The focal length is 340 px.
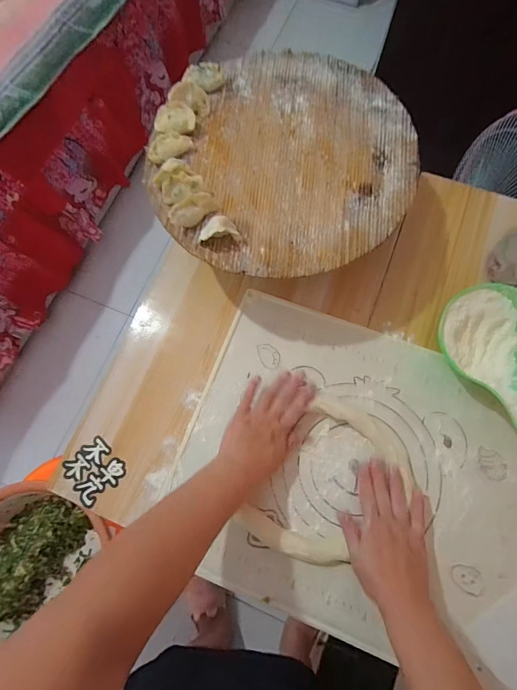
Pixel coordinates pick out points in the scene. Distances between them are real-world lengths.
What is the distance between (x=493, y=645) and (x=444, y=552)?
4.43 inches

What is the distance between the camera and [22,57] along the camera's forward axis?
2.417 ft

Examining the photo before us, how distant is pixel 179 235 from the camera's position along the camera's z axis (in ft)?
1.41

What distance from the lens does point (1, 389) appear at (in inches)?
41.68

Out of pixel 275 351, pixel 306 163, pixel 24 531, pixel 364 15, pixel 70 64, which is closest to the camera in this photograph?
pixel 306 163

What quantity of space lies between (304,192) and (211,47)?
1350 millimetres

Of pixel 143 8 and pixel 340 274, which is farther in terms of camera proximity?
pixel 143 8

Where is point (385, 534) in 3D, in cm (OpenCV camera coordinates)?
(15.3, 22.8, 40.6)

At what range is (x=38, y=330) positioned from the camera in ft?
3.62

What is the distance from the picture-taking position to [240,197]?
0.44m

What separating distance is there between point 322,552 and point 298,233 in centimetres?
40.1

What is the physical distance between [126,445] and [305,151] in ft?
1.58

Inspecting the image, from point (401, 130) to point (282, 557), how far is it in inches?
23.36

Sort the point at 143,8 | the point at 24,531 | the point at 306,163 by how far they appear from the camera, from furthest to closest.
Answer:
the point at 143,8
the point at 24,531
the point at 306,163

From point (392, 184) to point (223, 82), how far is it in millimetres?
283

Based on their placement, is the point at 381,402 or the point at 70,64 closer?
the point at 381,402

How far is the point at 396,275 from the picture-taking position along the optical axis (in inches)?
21.54

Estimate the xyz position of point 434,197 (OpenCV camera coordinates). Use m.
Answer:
(0.300, -0.251, 0.575)

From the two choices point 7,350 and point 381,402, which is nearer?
point 381,402

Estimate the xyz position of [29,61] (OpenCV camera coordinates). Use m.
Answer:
(-0.505, -0.625, 0.745)

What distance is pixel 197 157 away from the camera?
1.507 ft

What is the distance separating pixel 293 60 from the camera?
1.634 feet

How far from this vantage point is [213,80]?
18.84 inches
